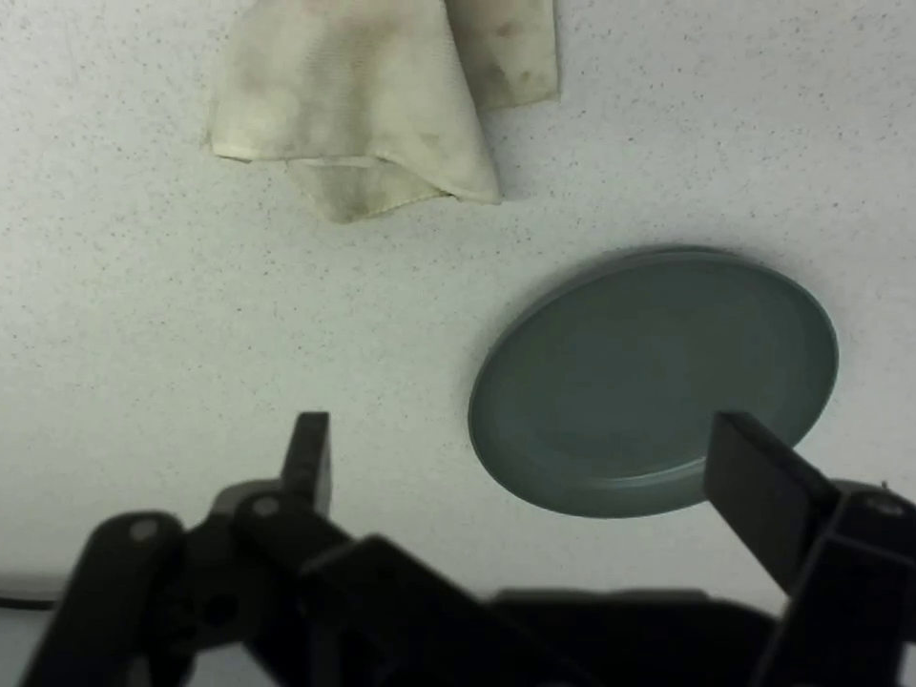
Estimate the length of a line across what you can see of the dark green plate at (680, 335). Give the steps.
Physical span: about 25.8 cm
Edge pixels: (494, 478), (801, 289)
Apparent span = sqrt((801 - 494)^2 + (478 - 289)^2) = 361 px
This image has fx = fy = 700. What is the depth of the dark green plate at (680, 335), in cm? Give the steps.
Distance = focal length * physical span / apparent span = 700 * 25.8 / 361 = 50.0 cm
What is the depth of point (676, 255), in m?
0.453
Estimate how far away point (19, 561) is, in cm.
68.7
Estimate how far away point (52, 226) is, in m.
0.448
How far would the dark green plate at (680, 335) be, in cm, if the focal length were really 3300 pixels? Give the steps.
Distance = focal length * physical span / apparent span = 3300 * 25.8 / 361 = 235.8 cm
